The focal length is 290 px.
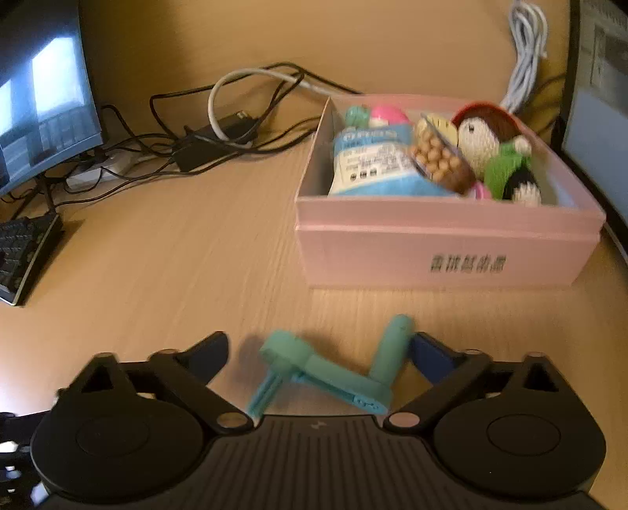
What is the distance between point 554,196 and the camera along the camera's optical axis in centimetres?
17.4

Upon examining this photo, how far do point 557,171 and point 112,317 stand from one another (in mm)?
379

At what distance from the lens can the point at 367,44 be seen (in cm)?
28.0

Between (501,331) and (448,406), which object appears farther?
(501,331)

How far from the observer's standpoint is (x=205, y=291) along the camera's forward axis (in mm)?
206

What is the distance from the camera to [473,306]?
0.173 m

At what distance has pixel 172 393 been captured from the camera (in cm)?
6.4

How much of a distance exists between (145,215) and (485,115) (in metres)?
0.369

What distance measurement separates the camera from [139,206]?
307mm

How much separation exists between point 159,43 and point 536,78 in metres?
0.513

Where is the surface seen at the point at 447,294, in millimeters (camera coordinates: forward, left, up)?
(182, -84, -18)

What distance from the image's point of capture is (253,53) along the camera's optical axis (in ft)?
0.984

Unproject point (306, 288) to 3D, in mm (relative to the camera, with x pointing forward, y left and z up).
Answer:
(199, 9, -14)

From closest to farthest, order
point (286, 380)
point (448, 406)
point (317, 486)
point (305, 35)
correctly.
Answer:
1. point (317, 486)
2. point (448, 406)
3. point (286, 380)
4. point (305, 35)

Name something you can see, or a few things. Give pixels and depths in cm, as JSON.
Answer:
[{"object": "snack pack", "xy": [440, 161], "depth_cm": 16.6}, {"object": "blue packet", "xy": [373, 165], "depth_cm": 17.9}, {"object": "knitted doll", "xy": [491, 145], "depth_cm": 20.4}]

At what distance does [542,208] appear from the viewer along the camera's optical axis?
5.05 inches

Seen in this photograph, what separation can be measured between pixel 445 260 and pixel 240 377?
140 millimetres

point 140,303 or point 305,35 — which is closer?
point 140,303
